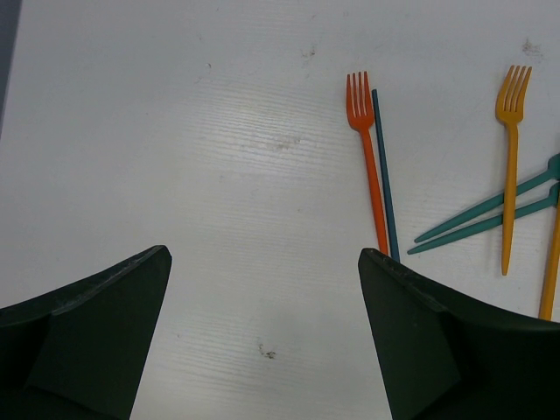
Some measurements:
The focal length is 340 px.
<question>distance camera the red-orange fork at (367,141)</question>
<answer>29.9 cm or so.</answer>
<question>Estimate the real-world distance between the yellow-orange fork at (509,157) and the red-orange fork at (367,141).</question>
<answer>It comes to 12.2 cm.</answer>
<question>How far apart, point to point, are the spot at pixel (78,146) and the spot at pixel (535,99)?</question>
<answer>Looks like 41.8 cm.</answer>
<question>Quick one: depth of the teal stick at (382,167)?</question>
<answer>It's 30.1 cm away.</answer>
